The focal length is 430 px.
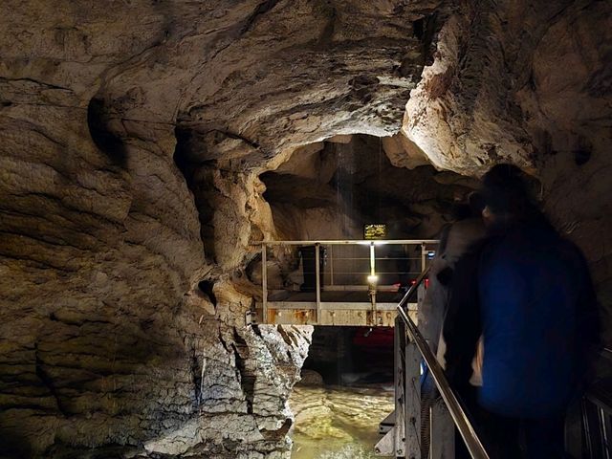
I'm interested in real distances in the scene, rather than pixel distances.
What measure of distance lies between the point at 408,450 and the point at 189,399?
15.1 ft

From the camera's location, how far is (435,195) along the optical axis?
14133 millimetres

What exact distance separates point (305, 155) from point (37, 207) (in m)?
8.14

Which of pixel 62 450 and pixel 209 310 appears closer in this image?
pixel 62 450

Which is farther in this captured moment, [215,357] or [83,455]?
[215,357]

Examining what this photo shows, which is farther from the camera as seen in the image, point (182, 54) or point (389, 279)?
point (389, 279)

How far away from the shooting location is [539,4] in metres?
3.71

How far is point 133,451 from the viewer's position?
5.57 m

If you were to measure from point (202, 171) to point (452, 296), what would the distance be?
5531 mm

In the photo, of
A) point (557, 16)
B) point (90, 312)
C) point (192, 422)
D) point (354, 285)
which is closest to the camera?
point (557, 16)

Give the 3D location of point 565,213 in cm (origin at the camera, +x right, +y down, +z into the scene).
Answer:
(251, -15, 418)

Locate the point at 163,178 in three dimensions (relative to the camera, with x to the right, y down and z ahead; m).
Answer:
(-1.78, -0.64, 5.44)

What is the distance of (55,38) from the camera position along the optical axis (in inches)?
146

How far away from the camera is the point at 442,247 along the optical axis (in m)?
2.35

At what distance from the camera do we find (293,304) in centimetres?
773

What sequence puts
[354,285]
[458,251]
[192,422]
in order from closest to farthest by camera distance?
[458,251]
[192,422]
[354,285]

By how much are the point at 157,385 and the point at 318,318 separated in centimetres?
290

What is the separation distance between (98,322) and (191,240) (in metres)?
1.53

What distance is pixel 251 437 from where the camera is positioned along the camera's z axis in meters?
7.25

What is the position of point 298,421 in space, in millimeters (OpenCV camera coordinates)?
(-172, 4600, 10383)

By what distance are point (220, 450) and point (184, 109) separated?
5.37m

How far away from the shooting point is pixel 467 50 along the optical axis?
16.0ft

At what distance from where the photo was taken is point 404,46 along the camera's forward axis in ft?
15.7
